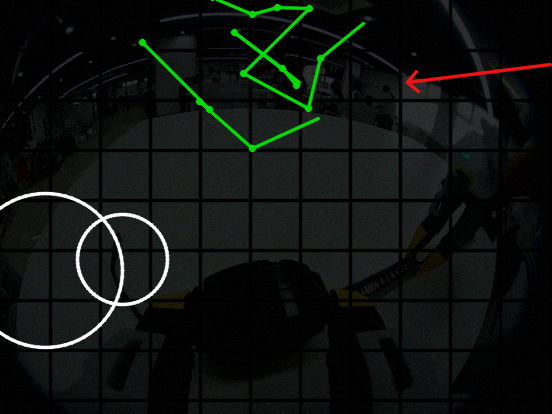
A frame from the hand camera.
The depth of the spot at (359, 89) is 3.23 m.
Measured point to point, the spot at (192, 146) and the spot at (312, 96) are 3.33 m apart.
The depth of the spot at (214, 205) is 0.24 m.
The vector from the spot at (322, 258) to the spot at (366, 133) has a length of 0.86 m.
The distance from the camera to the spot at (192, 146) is 0.40 m.
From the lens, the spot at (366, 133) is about 0.78 m away.
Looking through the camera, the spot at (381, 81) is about 4.13 m away.
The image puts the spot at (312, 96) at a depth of 2.88 m.
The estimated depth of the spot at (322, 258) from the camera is 0.19 m.
